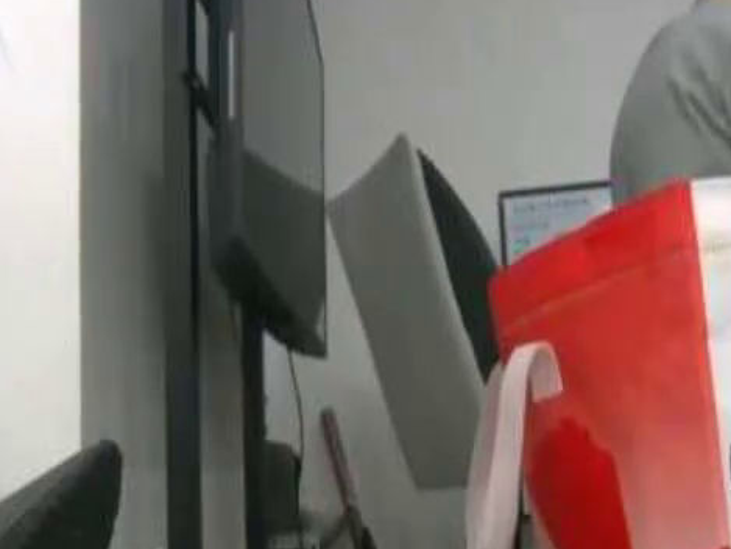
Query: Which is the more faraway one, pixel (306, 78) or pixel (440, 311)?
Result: pixel (440, 311)
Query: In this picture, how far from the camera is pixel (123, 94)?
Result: about 1.11 metres
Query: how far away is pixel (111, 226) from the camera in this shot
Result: about 1.05 metres
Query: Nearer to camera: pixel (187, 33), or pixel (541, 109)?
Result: pixel (187, 33)
